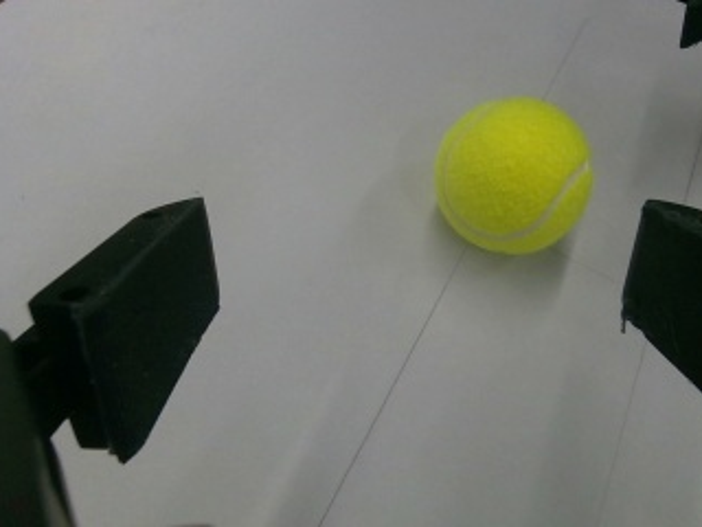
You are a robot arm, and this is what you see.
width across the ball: 6 cm.
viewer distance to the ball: 18 cm.
